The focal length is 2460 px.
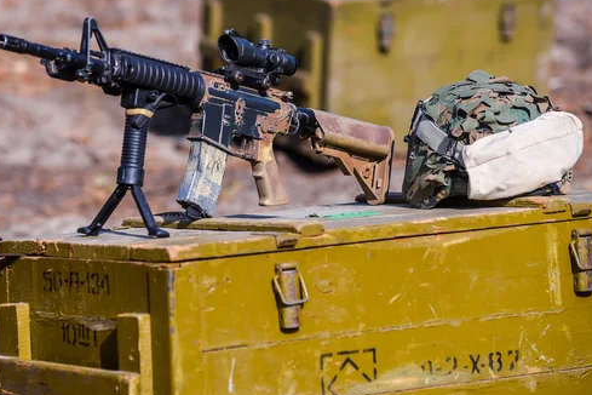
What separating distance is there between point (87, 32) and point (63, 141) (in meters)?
16.9

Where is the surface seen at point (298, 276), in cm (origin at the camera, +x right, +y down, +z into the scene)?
(1, 28, 880)

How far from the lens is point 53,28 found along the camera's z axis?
3086cm

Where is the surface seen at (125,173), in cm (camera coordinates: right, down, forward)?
(-65, -9, 932)

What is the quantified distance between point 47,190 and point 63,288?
13929 mm

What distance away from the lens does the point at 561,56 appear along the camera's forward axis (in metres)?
31.7

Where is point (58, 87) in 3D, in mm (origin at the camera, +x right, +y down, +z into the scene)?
(-2756, -1273, 28551)

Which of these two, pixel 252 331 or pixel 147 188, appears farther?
pixel 147 188

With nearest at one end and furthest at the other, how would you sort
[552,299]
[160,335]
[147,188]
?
[160,335], [552,299], [147,188]

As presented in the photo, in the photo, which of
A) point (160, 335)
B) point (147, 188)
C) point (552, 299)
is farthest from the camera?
point (147, 188)

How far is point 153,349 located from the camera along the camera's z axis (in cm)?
838

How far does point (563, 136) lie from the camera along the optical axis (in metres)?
10.3

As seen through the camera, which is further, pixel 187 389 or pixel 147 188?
pixel 147 188

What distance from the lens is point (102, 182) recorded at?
23433 mm

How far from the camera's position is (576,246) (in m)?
10.0

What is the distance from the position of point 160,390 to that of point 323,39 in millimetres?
14009

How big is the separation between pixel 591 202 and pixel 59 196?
12.9m

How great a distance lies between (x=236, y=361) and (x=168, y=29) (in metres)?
23.8

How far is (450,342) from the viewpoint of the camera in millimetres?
9520

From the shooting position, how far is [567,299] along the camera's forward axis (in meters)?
10.0

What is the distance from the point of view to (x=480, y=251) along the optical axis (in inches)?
380

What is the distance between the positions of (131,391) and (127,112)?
4.73 ft
